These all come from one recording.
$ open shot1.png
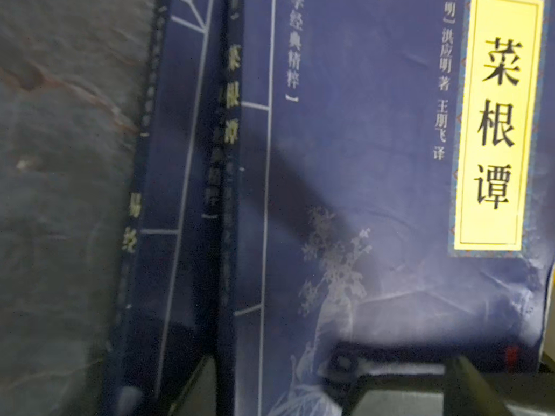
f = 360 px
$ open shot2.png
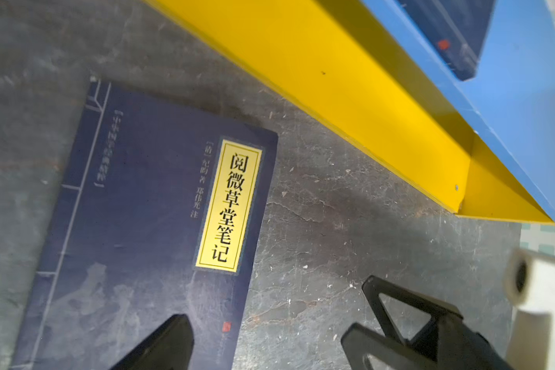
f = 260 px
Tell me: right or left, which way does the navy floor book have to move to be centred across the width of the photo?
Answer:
right
